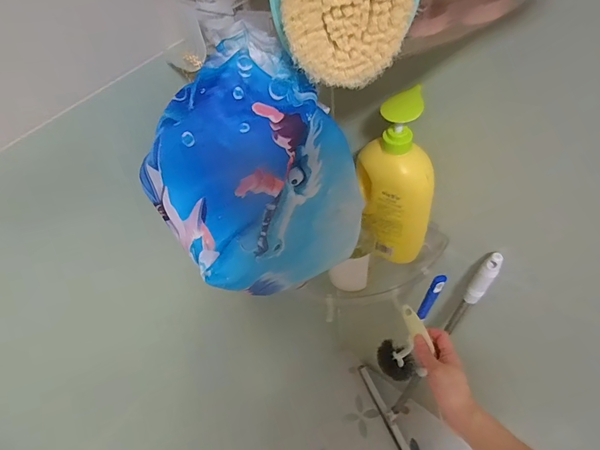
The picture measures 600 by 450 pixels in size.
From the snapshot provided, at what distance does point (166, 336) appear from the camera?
1.130m

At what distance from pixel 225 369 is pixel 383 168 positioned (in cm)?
94.0

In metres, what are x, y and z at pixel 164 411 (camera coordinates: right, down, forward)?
(-0.403, 0.557, 1.097)

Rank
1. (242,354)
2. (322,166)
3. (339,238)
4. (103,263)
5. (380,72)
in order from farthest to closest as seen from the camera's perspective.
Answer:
(242,354)
(103,263)
(339,238)
(322,166)
(380,72)

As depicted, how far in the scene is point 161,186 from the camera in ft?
0.895

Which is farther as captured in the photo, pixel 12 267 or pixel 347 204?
pixel 12 267

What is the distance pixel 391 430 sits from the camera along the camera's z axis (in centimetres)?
114.8

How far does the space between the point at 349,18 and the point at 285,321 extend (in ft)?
3.796

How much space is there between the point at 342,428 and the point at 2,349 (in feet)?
3.040

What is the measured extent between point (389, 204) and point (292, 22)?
1.097ft

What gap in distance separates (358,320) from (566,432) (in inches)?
24.14

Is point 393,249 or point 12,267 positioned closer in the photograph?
point 393,249

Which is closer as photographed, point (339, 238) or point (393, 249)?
point (339, 238)

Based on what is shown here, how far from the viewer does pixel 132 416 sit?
1.070m

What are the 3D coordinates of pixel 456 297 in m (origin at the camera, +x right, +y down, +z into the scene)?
(0.273, 0.127, 0.682)

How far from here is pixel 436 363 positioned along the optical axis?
1.713ft

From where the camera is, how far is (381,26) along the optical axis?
0.717ft

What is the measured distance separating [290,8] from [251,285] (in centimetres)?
17.6

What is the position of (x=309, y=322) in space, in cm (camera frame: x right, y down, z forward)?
(3.1, 33.2, 129.2)

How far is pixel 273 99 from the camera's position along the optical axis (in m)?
0.255

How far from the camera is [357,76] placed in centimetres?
24.2

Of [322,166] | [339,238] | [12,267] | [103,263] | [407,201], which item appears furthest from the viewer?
[103,263]

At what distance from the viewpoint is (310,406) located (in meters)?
1.186
